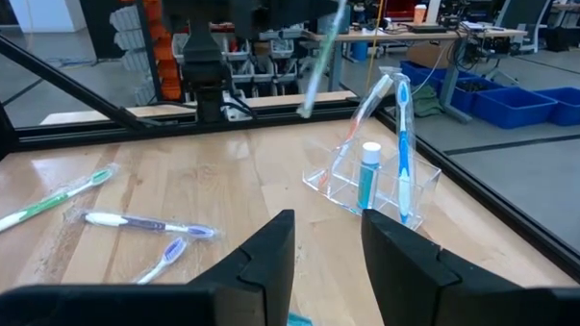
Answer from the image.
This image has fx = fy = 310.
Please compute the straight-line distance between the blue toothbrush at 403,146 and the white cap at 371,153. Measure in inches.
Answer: 2.0 in
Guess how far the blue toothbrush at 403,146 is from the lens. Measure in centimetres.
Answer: 40.0 cm
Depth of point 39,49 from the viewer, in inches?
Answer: 157.1 in
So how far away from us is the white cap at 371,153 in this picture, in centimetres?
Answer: 38.0 cm
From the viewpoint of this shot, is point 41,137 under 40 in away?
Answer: yep
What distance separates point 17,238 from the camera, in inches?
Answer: 15.0 in
